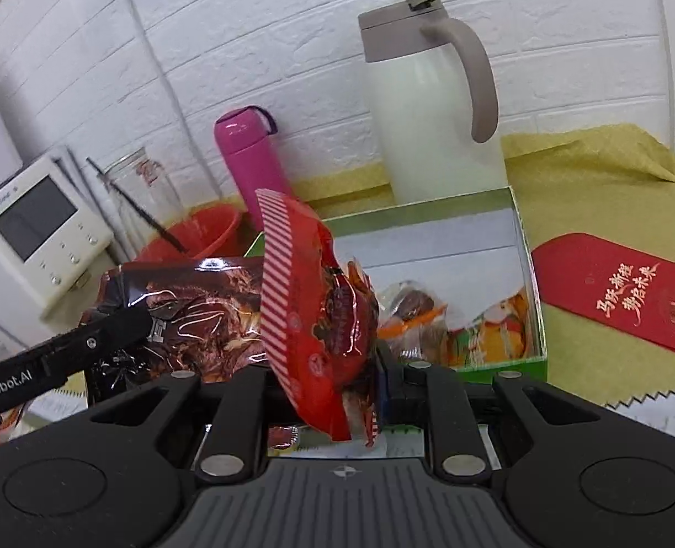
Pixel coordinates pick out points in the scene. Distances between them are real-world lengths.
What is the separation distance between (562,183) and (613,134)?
0.092 metres

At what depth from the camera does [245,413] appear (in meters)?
0.074

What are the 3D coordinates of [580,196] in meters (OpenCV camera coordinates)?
(0.277, -0.084, 0.404)

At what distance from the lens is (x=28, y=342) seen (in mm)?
671

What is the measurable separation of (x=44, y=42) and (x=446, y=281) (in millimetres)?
746

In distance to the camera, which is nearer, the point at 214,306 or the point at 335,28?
the point at 214,306

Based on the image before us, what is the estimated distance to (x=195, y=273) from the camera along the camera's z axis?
0.711 ft

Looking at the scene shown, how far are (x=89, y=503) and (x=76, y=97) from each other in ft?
2.413

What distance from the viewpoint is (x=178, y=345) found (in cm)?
20.1

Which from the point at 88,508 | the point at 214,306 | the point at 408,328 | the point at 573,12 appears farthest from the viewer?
the point at 573,12

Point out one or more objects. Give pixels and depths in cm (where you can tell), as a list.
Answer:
- striped white-and-red seal [275,291]: 7.7 cm
- pink flask [251,157]: 46.3 cm
- green box [526,268]
- white thermal jug [433,108]: 34.2 cm
- red envelope [659,306]: 25.2 cm

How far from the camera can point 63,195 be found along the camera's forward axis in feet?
2.064

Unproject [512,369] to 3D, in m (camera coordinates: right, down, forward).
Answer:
(0.093, 0.052, 0.204)

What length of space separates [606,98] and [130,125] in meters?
0.682

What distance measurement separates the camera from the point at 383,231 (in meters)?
0.412

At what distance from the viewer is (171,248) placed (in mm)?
548

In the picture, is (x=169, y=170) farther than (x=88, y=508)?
Yes

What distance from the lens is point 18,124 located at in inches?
24.52
